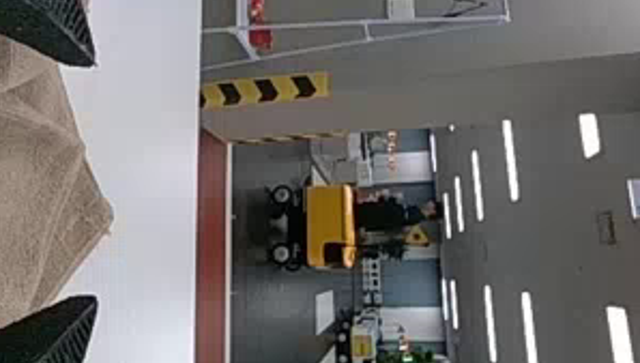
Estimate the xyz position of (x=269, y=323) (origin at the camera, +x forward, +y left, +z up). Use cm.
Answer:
(399.1, 44.3, -121.8)

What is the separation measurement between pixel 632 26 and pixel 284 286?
11.505 ft

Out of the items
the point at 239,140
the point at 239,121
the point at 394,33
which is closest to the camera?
the point at 394,33

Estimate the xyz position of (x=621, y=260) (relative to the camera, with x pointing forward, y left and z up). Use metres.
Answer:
(3.590, -2.191, -0.580)

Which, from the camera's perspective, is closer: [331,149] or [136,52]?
[136,52]

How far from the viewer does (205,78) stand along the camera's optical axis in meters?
2.34

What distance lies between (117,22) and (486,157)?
26.522 ft

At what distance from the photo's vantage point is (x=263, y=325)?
3784mm

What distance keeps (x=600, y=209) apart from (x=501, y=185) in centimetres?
324.5

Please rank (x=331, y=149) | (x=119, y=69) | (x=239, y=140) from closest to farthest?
(x=119, y=69) → (x=239, y=140) → (x=331, y=149)

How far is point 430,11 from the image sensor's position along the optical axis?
223.8 centimetres

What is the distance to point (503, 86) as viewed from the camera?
7.706ft

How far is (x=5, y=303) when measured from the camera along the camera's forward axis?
0.927 feet

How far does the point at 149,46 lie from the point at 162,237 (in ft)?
0.69

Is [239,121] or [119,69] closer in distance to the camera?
[119,69]

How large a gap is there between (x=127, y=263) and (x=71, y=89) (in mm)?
169

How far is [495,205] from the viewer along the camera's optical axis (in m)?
7.58

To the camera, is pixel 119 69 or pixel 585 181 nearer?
pixel 119 69

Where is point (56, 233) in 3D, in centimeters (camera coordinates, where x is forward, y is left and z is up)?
(33.5, 19.9, -3.9)

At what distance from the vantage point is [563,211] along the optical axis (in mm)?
4703

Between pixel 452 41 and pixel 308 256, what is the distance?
8.093ft

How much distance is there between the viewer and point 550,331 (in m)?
5.32

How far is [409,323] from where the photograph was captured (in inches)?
522.86
